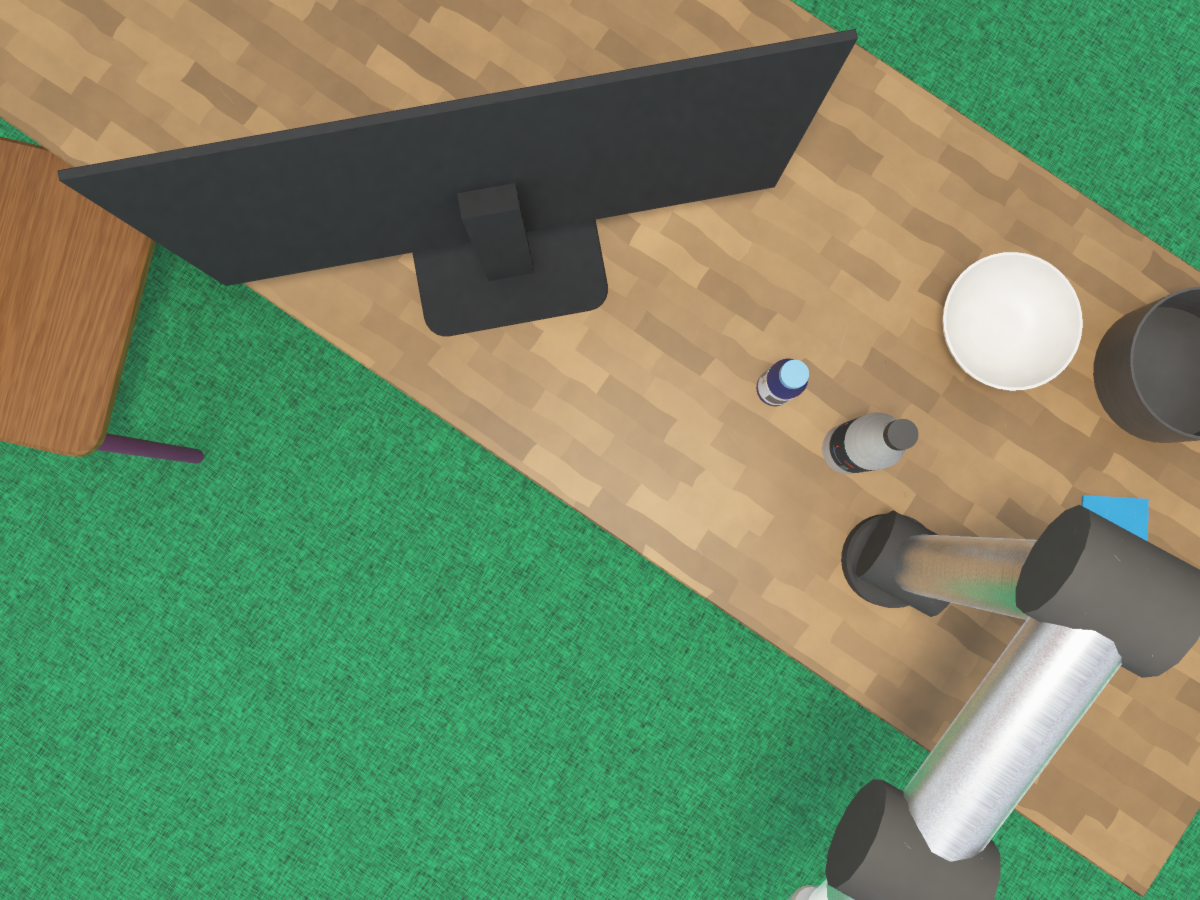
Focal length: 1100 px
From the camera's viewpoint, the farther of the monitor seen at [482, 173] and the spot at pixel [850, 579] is the spot at pixel [850, 579].
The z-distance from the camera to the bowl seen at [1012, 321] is 1.30 m.
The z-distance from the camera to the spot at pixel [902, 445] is 1.06 m.
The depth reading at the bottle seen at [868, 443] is 1.13 m.
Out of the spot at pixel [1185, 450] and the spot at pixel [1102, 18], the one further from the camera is the spot at pixel [1102, 18].
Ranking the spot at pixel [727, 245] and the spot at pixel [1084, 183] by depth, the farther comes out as the spot at pixel [1084, 183].
